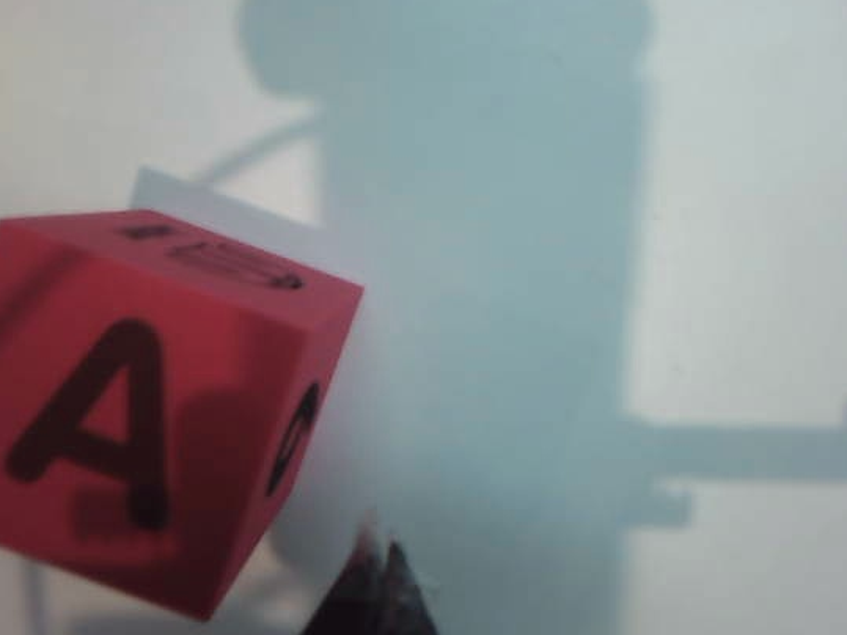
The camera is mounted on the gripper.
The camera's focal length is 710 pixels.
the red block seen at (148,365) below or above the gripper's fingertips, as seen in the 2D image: above
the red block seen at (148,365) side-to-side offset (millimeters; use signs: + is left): 39
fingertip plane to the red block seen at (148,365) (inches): 1
